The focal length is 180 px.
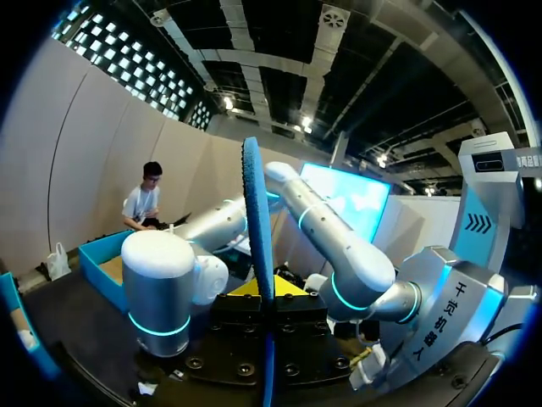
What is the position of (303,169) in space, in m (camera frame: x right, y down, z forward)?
(0.408, -0.462, 2.097)

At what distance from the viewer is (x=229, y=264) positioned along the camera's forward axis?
6.298ft

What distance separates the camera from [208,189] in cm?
259.4

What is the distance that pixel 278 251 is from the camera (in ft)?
7.636

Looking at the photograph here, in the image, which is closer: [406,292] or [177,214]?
[406,292]

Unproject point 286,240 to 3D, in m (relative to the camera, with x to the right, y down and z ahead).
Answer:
(0.222, 0.428, 2.311)

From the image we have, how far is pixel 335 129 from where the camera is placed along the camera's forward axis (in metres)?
5.703

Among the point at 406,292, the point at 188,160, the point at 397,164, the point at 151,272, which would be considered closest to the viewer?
the point at 151,272

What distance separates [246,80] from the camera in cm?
443.2

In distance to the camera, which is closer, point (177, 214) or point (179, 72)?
point (177, 214)

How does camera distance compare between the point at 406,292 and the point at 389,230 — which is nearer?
the point at 406,292

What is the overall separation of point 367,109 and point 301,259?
4537 millimetres

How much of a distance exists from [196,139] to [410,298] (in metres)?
2.961

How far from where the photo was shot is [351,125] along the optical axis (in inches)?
201.66

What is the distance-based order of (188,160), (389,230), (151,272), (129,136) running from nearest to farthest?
(151,272) < (129,136) < (389,230) < (188,160)

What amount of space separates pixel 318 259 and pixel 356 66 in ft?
13.335

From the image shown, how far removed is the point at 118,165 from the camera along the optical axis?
155.2cm

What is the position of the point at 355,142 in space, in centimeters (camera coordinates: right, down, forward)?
(320.3, -245.1, 584.4)

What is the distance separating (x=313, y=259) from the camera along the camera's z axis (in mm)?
2191

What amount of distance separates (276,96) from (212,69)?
230.7 centimetres

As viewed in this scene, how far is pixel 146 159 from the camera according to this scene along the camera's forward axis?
2.031m

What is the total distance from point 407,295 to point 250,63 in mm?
5238

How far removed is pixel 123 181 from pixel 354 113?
18.939 feet
